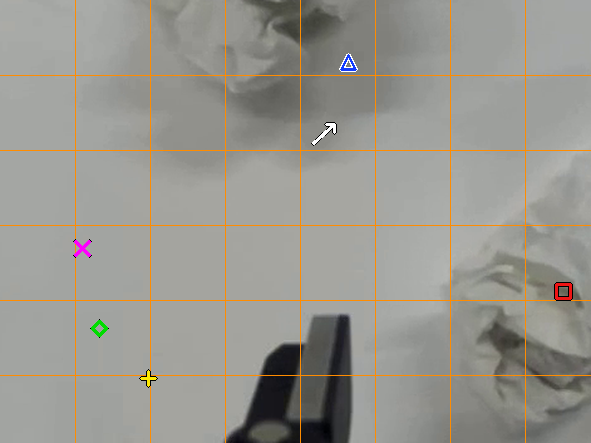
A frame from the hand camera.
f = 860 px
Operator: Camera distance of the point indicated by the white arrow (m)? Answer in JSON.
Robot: {"estimate_m": 0.205}
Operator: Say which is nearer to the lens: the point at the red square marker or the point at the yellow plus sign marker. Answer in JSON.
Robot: {"estimate": "point at the red square marker"}
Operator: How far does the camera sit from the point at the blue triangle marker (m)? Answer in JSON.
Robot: {"estimate_m": 0.203}
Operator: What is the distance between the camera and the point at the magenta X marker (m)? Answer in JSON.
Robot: {"estimate_m": 0.212}
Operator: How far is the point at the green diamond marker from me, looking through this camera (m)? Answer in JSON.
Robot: {"estimate_m": 0.215}
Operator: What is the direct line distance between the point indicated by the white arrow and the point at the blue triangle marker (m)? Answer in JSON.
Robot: {"estimate_m": 0.015}
